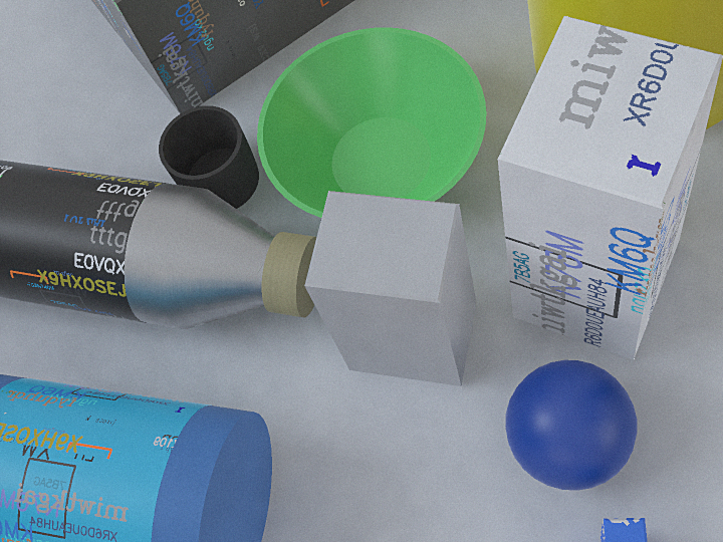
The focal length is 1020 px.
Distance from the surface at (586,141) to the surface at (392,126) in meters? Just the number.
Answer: 0.154
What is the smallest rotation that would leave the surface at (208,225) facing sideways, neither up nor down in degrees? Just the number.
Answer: 62
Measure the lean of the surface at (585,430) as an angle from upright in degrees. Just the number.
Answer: 67
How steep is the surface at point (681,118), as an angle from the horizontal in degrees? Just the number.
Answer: 0
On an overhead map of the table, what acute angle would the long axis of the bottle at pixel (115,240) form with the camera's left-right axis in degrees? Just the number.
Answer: 14
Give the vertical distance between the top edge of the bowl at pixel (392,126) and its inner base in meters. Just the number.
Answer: 0.028
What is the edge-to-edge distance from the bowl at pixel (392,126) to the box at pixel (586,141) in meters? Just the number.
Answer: 0.030
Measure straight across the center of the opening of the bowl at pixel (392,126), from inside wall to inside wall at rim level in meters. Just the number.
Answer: 0.084
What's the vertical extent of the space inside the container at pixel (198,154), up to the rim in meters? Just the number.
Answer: 0.028
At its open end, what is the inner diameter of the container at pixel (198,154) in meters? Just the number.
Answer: 0.031
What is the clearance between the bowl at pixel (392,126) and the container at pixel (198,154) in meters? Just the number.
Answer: 0.008
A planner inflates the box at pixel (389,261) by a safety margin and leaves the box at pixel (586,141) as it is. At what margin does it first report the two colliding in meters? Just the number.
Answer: 0.015
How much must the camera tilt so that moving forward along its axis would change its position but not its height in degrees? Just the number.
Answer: 63
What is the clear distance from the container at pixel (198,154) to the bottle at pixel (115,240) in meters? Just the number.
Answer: 0.005
